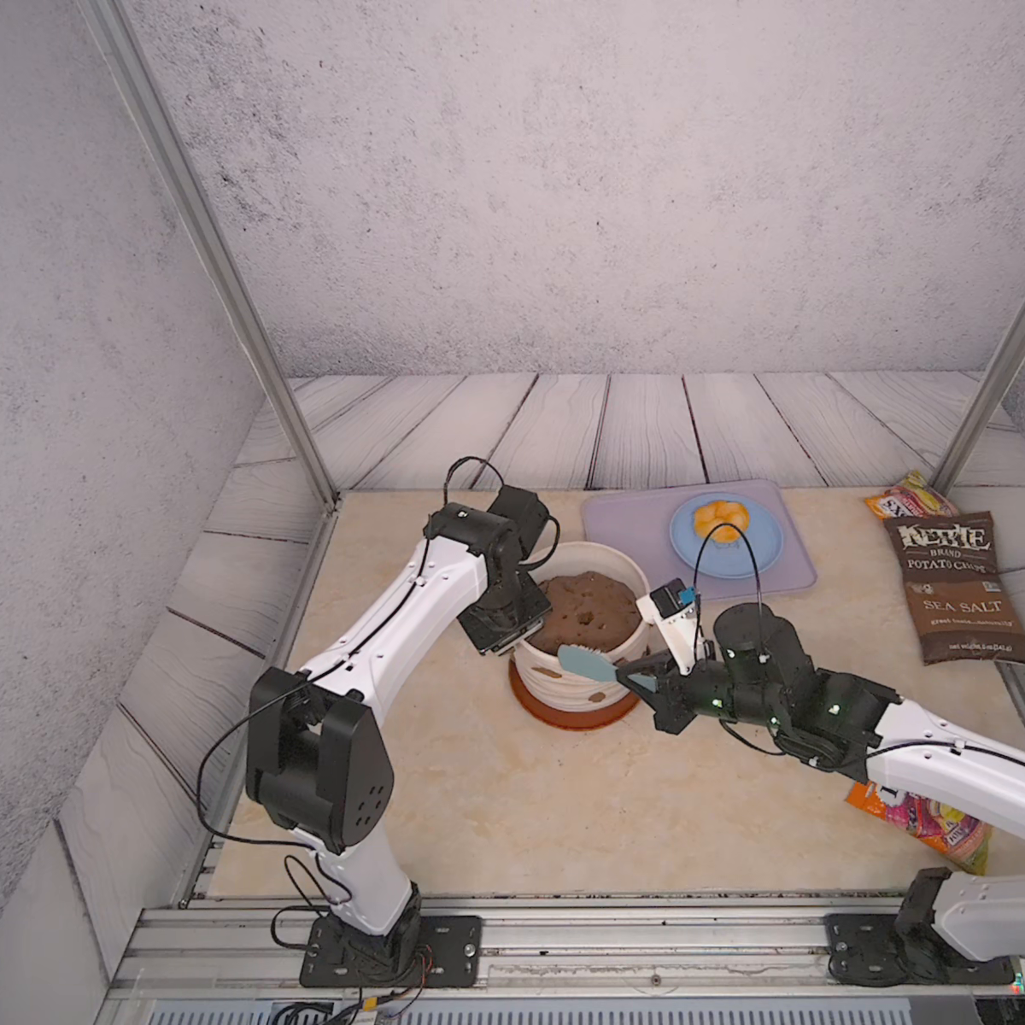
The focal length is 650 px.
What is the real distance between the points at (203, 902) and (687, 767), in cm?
63.9
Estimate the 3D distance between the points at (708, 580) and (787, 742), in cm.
52.0
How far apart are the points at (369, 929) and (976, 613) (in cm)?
95.3
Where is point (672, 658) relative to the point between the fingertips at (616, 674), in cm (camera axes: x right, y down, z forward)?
5.5, -3.2, -7.8
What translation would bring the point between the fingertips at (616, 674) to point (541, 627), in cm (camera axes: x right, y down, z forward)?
-8.8, -4.8, 4.4
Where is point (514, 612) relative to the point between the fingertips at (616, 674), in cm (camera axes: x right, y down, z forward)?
-11.5, -7.2, -0.9
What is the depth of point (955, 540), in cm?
109.8
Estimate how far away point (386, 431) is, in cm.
116.9
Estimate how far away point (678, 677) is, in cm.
65.1
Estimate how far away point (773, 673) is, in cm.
56.5
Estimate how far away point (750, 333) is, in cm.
102.6
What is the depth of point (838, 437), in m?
1.18
